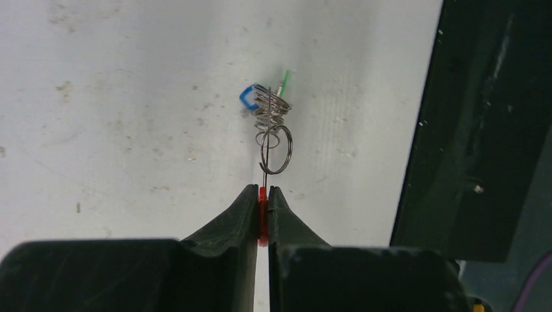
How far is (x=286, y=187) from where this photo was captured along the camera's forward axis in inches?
11.76

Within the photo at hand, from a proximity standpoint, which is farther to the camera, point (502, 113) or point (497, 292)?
point (497, 292)

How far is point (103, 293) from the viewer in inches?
1.18

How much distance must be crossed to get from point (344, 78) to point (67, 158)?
0.292 meters

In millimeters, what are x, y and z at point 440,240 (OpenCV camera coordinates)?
(187, 91, 315)

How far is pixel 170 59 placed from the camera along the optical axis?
0.871 feet

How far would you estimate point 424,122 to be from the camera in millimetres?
283

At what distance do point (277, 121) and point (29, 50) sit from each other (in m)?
0.243

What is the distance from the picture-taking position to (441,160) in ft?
0.959

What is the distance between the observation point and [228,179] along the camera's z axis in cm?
29.6

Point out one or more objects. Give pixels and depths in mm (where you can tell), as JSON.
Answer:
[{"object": "blue-tagged key", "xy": [247, 97], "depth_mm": 275}, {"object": "keyring", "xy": [276, 139]}]

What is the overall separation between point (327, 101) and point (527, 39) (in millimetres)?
195

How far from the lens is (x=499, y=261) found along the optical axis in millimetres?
322

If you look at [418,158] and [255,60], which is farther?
[418,158]

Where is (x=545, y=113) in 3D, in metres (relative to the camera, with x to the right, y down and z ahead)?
(0.272, -0.046, 0.280)

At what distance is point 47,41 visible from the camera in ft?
0.854

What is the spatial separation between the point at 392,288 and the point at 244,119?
259 millimetres

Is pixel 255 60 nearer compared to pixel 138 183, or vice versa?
pixel 255 60
